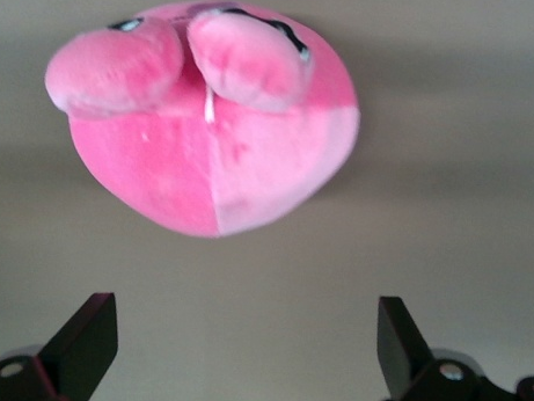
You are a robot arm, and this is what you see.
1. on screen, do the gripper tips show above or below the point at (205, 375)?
above
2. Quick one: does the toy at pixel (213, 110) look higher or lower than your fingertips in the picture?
higher
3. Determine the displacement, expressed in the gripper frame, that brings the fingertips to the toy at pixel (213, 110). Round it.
2 centimetres left, 7 centimetres up and 6 centimetres forward
